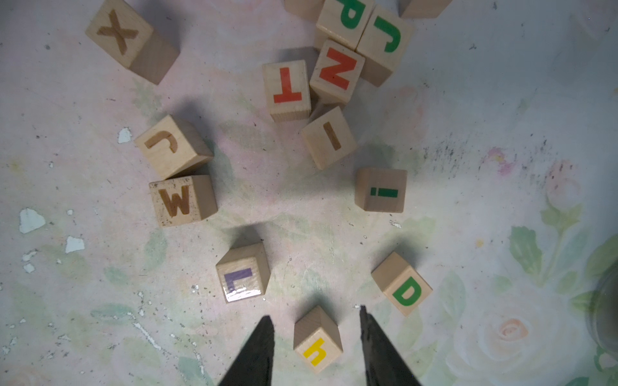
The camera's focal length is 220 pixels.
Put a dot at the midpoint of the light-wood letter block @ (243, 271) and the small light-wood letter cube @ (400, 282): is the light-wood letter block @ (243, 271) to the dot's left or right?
left
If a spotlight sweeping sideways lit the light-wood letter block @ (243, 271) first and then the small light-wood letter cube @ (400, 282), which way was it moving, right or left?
right
